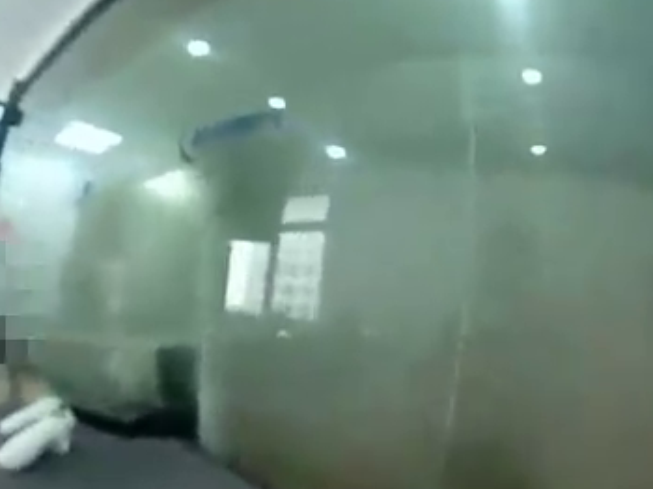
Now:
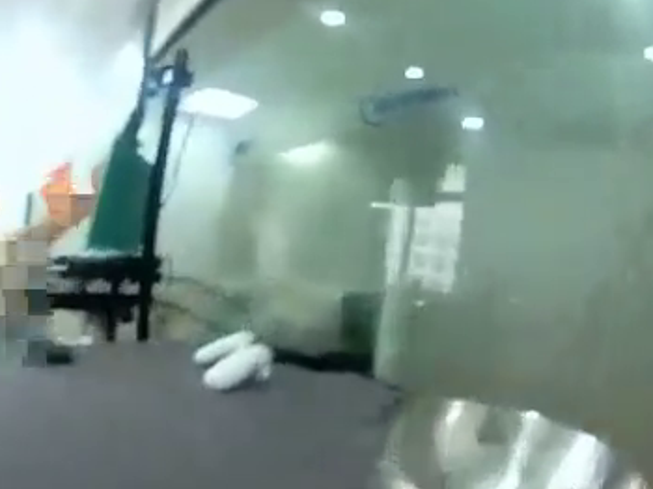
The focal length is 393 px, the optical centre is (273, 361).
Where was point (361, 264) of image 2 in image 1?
[176, 313]
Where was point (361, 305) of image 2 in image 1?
[175, 361]
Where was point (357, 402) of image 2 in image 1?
[161, 476]
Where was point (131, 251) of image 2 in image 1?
out of view
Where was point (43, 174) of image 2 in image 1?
out of view
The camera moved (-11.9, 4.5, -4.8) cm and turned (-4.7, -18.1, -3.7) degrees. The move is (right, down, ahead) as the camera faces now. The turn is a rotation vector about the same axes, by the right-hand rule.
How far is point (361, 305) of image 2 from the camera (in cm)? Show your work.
In image 1: (175, 361)
Lens distortion: small
Corrected for the turn = (175, 361) rotated by (4.7, 18.1, 3.7) degrees = (302, 327)
Disparity in x = 302 − 361 = -59 px
Pixels from centre = 302 − 273 = 29 px
Depth = (focal length × move right − pixels from centre × move ahead) ÷ disparity = (393 × (-11.9) − 29 × (-4.8)) ÷ (-59) = (-4676.7 − (-139.2)) ÷ (-59) = -4537.5 ÷ (-59) = 76.9 cm
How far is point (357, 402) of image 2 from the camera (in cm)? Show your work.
In image 1: (161, 476)
Lens distortion: too large to triangulate
Estimated depth ≈ 56.9 cm
